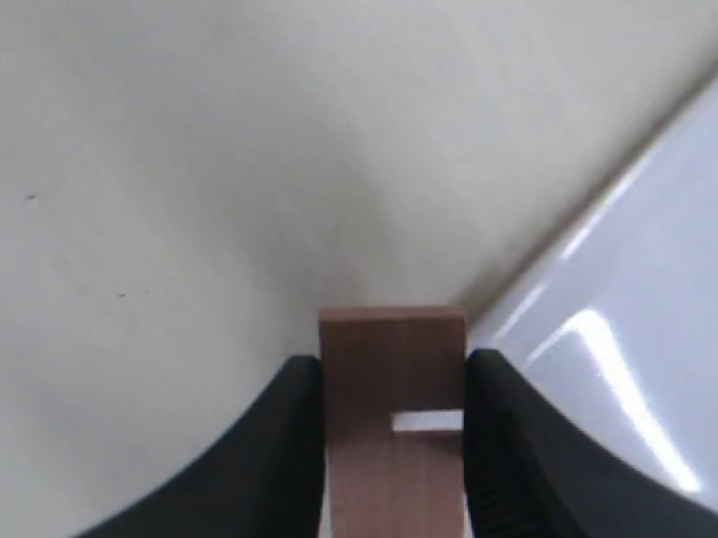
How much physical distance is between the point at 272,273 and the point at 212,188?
25 mm

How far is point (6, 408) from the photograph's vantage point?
0.173m

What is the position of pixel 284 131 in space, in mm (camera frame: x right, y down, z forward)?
(-17, -32, 157)

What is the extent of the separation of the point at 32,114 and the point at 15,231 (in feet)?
0.091

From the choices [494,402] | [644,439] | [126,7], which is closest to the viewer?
[494,402]

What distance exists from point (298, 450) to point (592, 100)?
0.364ft

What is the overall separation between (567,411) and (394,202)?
0.069 meters

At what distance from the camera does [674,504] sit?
0.070 metres

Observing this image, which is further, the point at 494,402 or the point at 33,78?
the point at 33,78

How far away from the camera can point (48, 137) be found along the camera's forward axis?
0.513 ft

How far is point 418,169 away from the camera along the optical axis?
0.160 meters

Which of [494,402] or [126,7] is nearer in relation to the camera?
[494,402]

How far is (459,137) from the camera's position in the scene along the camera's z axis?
0.519 ft

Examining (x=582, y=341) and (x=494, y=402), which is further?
(x=582, y=341)

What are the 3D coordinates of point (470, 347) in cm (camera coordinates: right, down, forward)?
(2.7, 1.9, 16.7)

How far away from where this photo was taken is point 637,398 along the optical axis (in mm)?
173

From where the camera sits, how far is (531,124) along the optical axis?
158 millimetres

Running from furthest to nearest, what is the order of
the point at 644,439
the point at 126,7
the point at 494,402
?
the point at 644,439 > the point at 126,7 > the point at 494,402

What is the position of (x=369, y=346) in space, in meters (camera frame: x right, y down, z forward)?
(0.002, 0.014, 0.120)

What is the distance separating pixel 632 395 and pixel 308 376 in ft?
0.337

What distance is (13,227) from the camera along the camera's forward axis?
0.161 metres

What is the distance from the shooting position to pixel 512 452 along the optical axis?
0.273ft

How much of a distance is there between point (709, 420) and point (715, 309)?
0.030m
